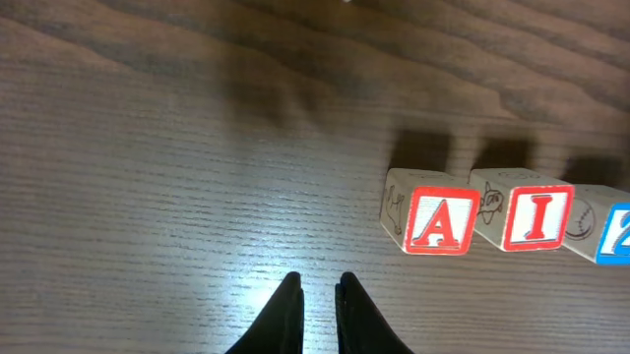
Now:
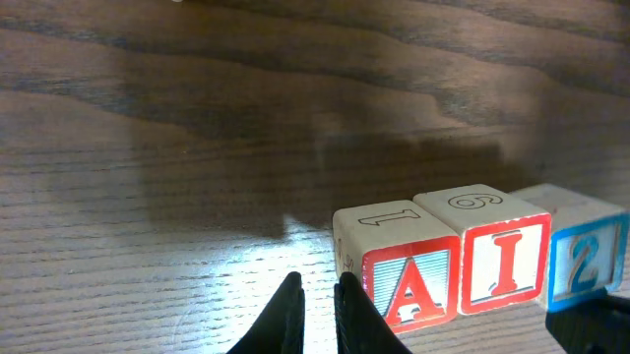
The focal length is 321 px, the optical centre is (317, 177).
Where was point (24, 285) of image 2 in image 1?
[201, 176]
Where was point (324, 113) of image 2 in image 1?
[421, 92]
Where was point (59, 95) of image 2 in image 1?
[258, 50]
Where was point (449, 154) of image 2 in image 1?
[501, 138]
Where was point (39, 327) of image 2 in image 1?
[201, 208]
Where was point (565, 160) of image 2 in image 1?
[587, 159]
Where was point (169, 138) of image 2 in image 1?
[318, 90]
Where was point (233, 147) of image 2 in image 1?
[357, 104]
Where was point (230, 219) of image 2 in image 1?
[343, 156]
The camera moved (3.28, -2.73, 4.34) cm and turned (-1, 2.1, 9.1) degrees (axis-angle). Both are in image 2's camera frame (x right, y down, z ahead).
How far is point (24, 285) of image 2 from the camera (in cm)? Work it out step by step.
Same point in image 1: (201, 176)
Lens distortion: small
With the camera's turn undone = (201, 176) rotated by (1, -2.1, -9.1) degrees = (188, 190)
Parallax in x = 188 - 24 = 164 px
Pixels from centre = 188 - 317 = -129 px
Depth = (focal length × move right - pixels from centre × move ahead) / parallax = (321 × 3.28 - (-129) × 4.34) / 164 = (1052.88 - (-559.86)) / 164 = 1612.74 / 164 = 9.8 cm
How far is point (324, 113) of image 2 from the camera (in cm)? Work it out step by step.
Same point in image 1: (421, 92)
Lens distortion: small
With the camera's turn undone = (421, 92) rotated by (1, -2.1, -9.1) degrees = (394, 73)
Parallax in x = 394 - 324 = 70 px
Pixels from centre = 394 - 317 = 77 px
Depth = (focal length × move right - pixels from centre × move ahead) / parallax = (321 × 3.28 - 77 × 4.34) / 70 = (1052.88 - 334.18) / 70 = 718.7 / 70 = 10.3 cm
